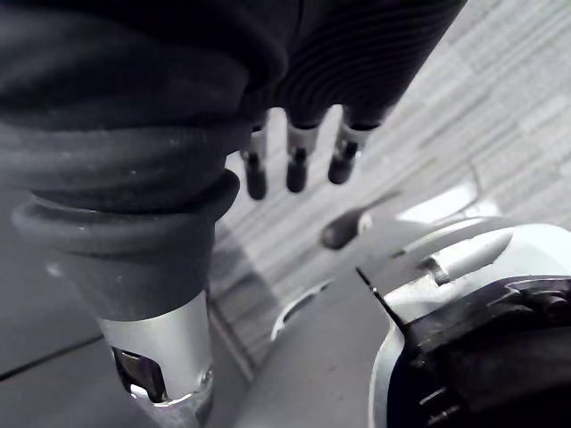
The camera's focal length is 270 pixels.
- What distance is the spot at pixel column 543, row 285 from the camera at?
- 3.9 inches
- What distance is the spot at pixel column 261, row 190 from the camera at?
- 7.0 inches
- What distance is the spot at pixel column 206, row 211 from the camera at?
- 2.7 inches
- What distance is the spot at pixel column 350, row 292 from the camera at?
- 5.4 inches
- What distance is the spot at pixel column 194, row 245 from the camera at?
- 2.8 inches
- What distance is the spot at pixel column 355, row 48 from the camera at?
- 2.7 inches
